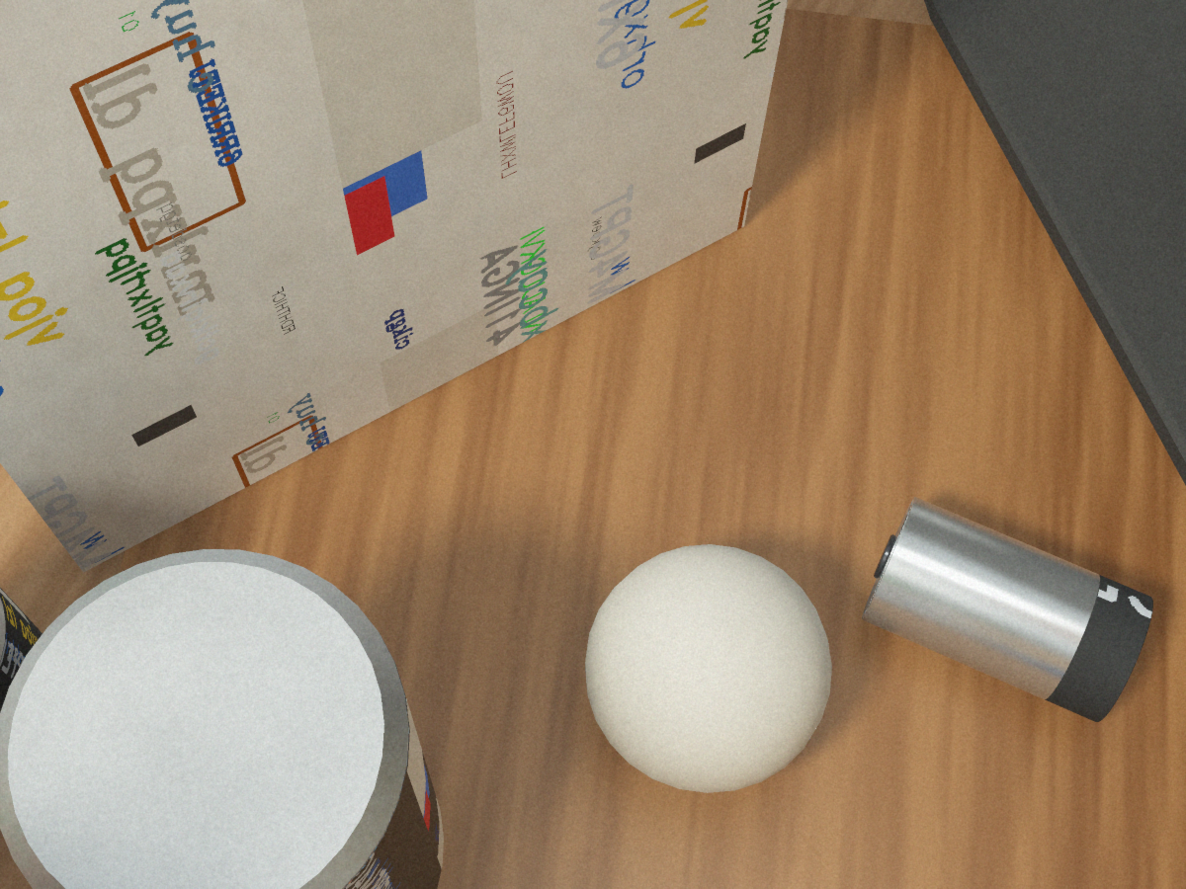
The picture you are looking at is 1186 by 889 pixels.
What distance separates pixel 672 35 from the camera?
36.7cm

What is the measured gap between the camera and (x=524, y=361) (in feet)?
1.485

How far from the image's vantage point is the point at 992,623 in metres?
0.394

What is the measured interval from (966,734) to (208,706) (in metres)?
0.197

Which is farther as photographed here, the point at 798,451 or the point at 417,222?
the point at 798,451

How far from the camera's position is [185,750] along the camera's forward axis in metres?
0.297

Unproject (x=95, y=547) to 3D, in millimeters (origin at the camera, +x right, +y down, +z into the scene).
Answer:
(-123, 26, 417)

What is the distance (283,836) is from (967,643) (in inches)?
7.05

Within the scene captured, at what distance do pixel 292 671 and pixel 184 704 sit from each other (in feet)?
0.065

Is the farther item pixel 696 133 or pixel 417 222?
pixel 696 133

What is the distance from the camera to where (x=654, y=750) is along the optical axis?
0.369 m

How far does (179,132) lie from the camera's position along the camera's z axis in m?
0.303

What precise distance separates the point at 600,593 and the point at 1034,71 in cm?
19.9

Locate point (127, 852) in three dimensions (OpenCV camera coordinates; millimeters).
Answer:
(-80, 70, 289)

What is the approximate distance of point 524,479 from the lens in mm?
438

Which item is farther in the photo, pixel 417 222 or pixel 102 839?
pixel 417 222

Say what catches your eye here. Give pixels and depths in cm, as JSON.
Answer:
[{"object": "battery", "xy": [1009, 609], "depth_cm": 39.3}]

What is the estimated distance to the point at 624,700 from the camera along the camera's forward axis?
1.211 feet
